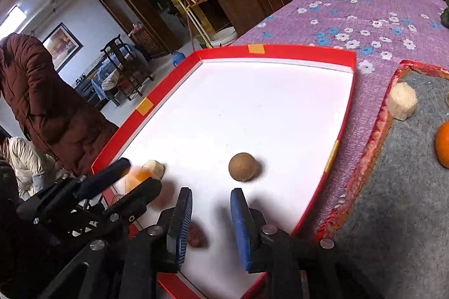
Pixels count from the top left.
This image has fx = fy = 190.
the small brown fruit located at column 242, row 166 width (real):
21 mm
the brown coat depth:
692 mm
